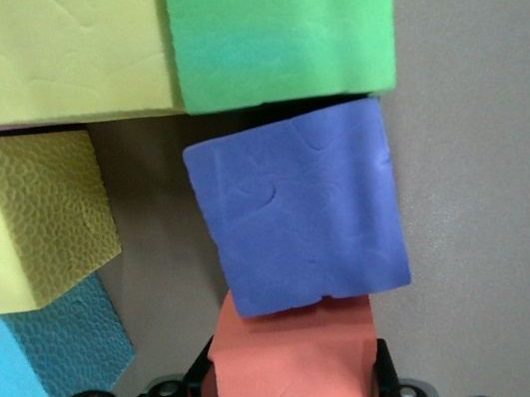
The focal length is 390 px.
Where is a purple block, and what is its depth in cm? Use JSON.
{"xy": [295, 193], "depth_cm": 11.6}
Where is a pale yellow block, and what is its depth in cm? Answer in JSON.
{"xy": [58, 233], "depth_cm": 14.6}
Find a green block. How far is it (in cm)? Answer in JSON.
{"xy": [258, 41], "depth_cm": 10.3}
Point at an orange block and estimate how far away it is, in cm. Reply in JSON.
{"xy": [293, 368], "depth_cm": 13.1}
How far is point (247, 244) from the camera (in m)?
0.123
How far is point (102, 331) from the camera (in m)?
0.185
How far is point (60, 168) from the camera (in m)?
0.151
